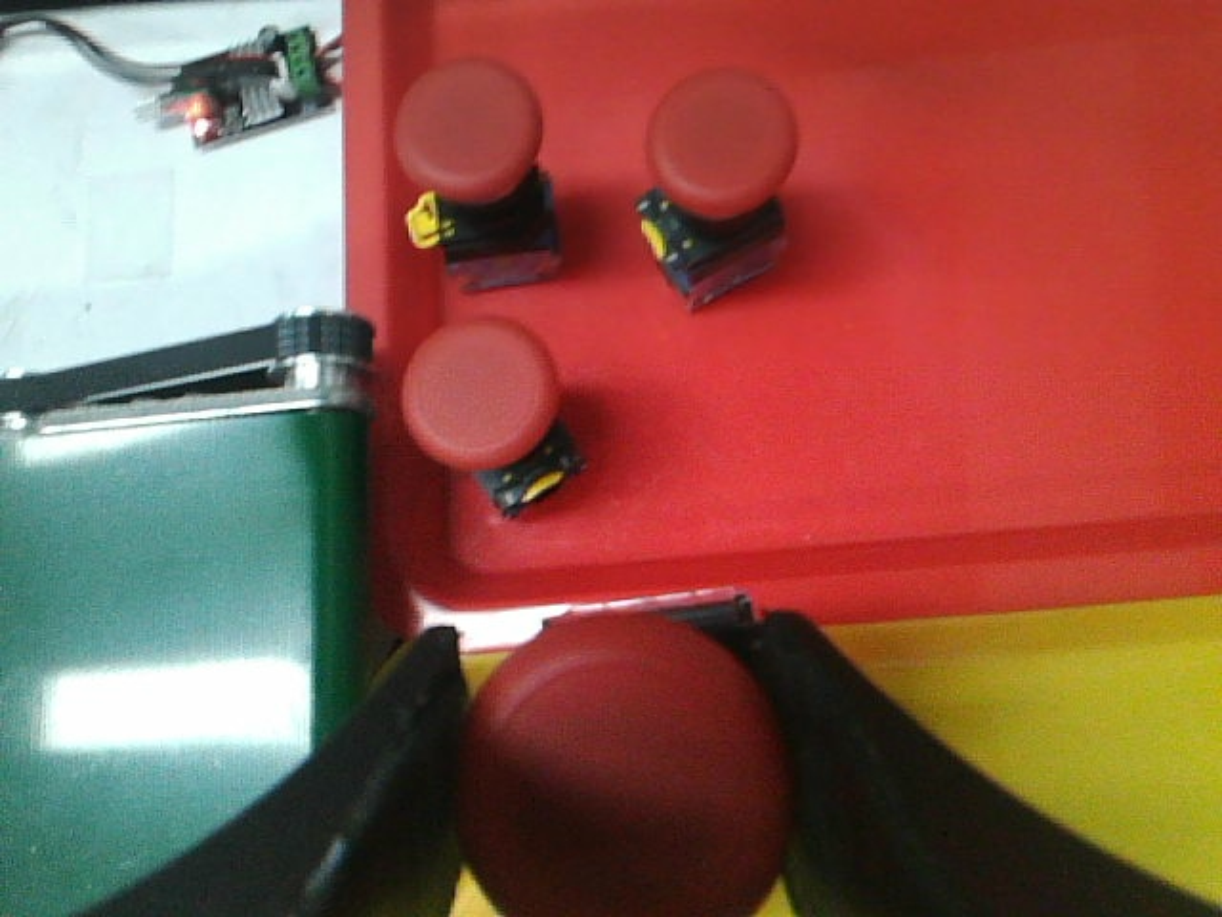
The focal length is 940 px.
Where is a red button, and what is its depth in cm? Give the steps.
Location: (722, 128)
Edges: (679, 205), (762, 81)
Span in the image = sqrt((762 - 679)**2 + (205 - 81)**2) = 149 px
True span ~ 3.8 cm
Distance = focal length * true span / span in the image = 940 * 3.8 / 149 = 24.0 cm
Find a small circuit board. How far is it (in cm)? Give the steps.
Location: (264, 85)
Edges: (233, 48), (259, 130)
Span in the image = sqrt((259 - 233)**2 + (130 - 48)**2) = 86 px
True span ~ 3.2 cm
Distance = focal length * true span / span in the image = 940 * 3.2 / 86 = 35.0 cm
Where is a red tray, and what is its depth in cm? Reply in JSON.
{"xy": [957, 411], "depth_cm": 29.6}
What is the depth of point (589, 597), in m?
0.263
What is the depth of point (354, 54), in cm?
30.5
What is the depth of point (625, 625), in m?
0.105
